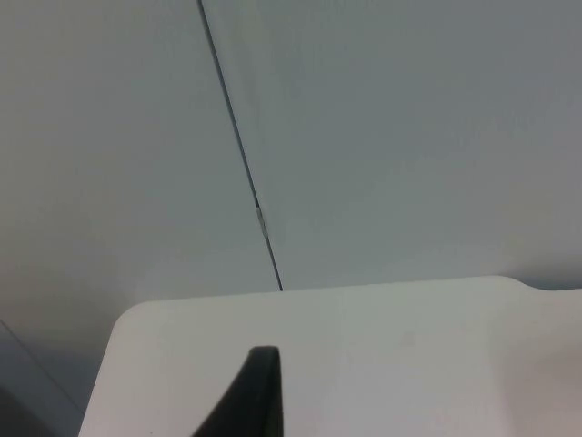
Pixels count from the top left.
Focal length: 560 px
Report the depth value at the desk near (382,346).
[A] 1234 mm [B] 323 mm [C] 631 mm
[C]
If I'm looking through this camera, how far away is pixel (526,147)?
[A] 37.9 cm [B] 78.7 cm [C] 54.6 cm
[C]
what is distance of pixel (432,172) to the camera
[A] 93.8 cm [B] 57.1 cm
[B]
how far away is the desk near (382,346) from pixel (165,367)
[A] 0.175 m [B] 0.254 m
[B]
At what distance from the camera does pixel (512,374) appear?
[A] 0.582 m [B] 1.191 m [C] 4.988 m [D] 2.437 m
[A]
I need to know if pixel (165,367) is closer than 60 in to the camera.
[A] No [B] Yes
[B]
